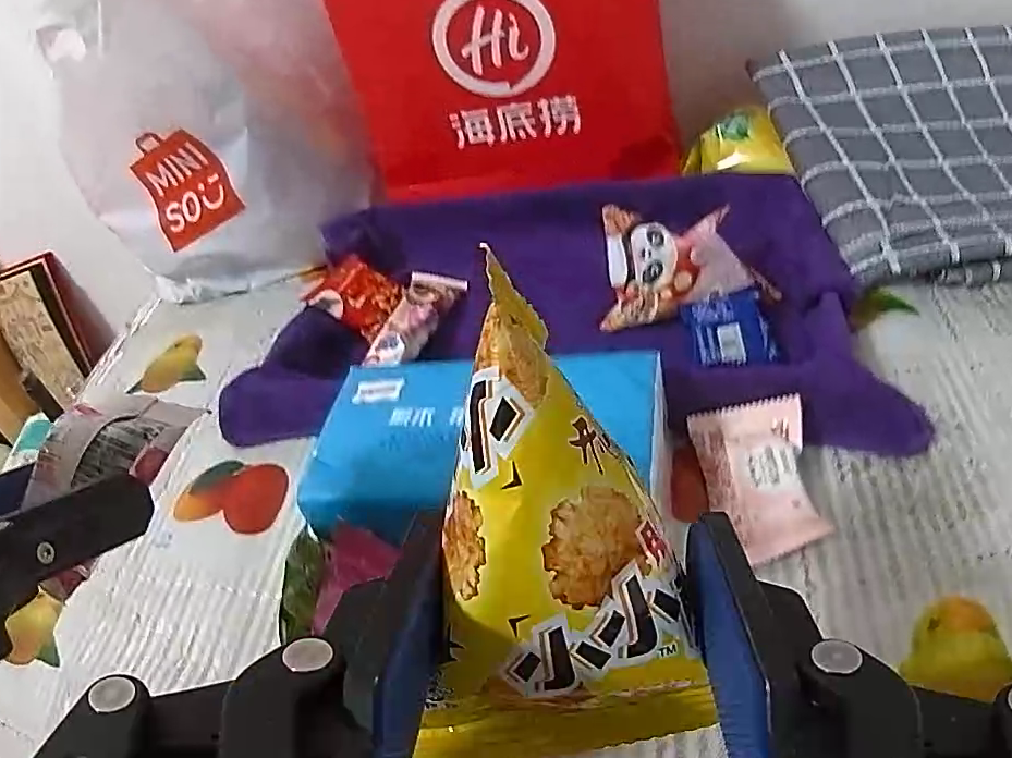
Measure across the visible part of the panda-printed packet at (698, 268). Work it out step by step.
True size: about 8.6 cm
Endpoints: (608, 268), (751, 269)
Size in the image = sqrt((751 - 608)^2 + (269 - 268)^2) = 143 px
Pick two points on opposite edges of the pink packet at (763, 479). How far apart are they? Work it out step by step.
True size: about 4.1 cm
Endpoints: (708, 494), (798, 471)
Size in the image = sqrt((798 - 708)^2 + (494 - 471)^2) = 93 px
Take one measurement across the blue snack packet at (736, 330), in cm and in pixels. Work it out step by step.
True size: about 4.4 cm
Endpoints: (688, 343), (767, 323)
Size in the image = sqrt((767 - 688)^2 + (343 - 323)^2) = 81 px
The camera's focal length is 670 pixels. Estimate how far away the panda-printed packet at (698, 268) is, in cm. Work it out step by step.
Distance from the camera = focal length * true size / size in the image = 670 * 8.6 / 143 = 40.3 cm
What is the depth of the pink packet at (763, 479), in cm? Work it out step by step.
Distance from the camera = focal length * true size / size in the image = 670 * 4.1 / 93 = 29.5 cm
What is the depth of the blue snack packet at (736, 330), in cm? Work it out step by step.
Distance from the camera = focal length * true size / size in the image = 670 * 4.4 / 81 = 36.4 cm
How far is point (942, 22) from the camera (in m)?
0.470
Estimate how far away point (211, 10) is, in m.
0.392
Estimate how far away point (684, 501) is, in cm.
30.4
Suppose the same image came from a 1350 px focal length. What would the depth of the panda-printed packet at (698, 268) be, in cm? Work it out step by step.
Distance from the camera = focal length * true size / size in the image = 1350 * 8.6 / 143 = 81.2 cm
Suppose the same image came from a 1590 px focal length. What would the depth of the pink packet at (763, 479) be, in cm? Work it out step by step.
Distance from the camera = focal length * true size / size in the image = 1590 * 4.1 / 93 = 70.1 cm
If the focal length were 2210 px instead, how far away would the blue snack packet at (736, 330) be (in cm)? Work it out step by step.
Distance from the camera = focal length * true size / size in the image = 2210 * 4.4 / 81 = 120.0 cm
